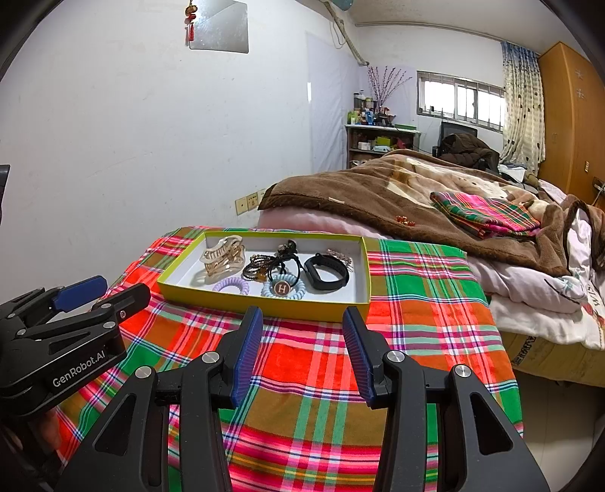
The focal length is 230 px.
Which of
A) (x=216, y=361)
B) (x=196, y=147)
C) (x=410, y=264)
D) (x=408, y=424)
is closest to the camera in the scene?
(x=408, y=424)

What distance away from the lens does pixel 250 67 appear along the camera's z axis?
3.250ft

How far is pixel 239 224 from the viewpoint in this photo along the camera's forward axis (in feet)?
4.346

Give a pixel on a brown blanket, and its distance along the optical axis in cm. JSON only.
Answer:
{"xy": [397, 189], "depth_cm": 68.9}

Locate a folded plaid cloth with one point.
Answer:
(486,214)

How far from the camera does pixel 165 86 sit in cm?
68.0

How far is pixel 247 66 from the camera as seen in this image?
3.185ft

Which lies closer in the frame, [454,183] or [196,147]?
[454,183]

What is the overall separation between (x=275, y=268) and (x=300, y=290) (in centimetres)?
7.0

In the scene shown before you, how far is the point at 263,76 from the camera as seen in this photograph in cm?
109.2

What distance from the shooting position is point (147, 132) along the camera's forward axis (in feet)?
2.335

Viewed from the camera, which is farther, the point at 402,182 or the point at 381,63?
the point at 381,63

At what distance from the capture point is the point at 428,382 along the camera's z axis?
65mm

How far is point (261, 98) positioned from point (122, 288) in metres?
1.302

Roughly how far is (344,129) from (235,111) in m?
1.384

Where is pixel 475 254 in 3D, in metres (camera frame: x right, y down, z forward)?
(0.395, 0.001, 0.416)

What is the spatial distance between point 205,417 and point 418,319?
25.7cm

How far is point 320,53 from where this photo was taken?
4.640 feet

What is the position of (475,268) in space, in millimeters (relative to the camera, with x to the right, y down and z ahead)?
(386, 32, 408)
